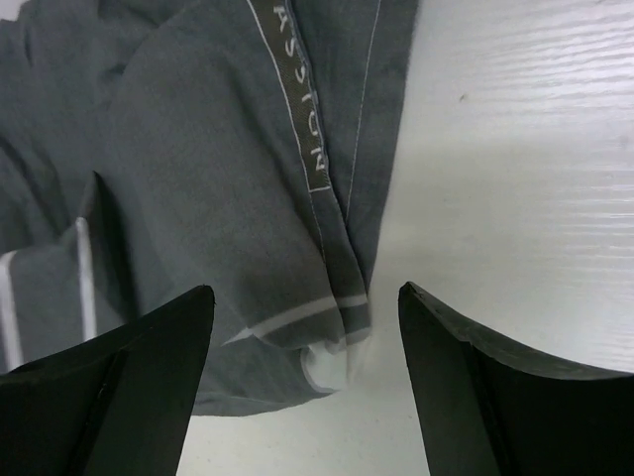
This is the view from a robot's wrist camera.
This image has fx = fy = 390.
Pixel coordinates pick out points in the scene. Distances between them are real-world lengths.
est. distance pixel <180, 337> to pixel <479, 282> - 5.0in.
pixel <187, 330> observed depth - 4.7in.
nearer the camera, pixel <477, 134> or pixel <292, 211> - Pixel <477, 134>.
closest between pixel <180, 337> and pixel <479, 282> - Pixel <180, 337>.
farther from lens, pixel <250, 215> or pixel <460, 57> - Pixel <250, 215>.
